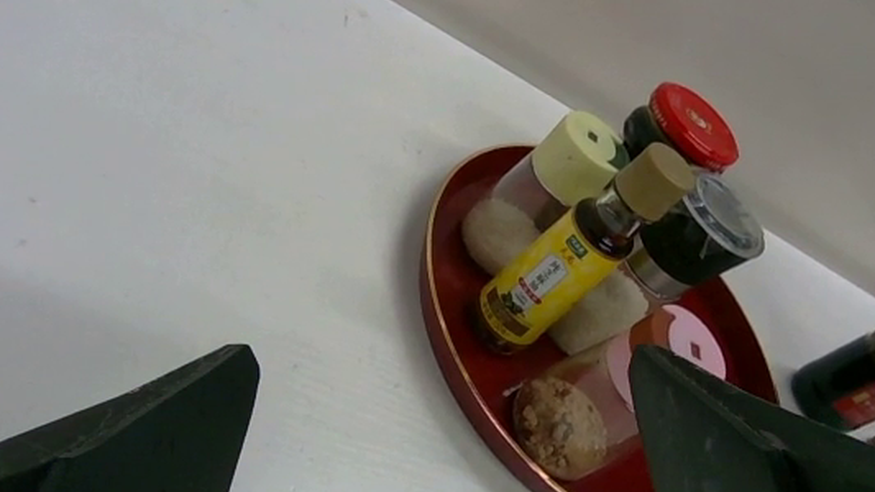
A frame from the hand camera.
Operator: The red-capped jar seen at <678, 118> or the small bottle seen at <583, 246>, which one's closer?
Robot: the small bottle
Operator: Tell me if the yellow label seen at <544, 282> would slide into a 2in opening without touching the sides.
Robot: yep
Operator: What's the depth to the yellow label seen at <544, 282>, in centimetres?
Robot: approx. 33.5cm
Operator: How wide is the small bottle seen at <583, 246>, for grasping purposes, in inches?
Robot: approx. 1.4in
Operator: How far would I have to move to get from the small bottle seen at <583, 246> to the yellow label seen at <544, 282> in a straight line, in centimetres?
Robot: approx. 3.2cm
